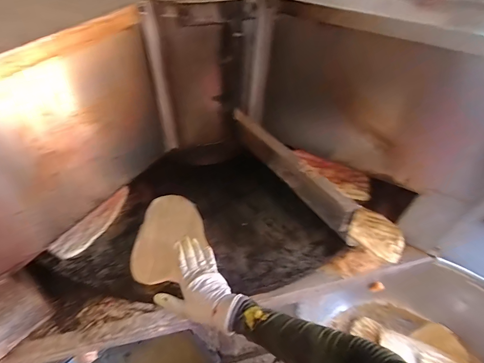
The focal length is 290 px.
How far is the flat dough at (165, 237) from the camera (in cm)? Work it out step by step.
Edges: (170, 194), (170, 282)
Real size: about 19.0 cm
Apparent size = 282 - 194 = 88 px
Distance = focal length * real size / apparent size = 290 * 19.0 / 88 = 62.6 cm
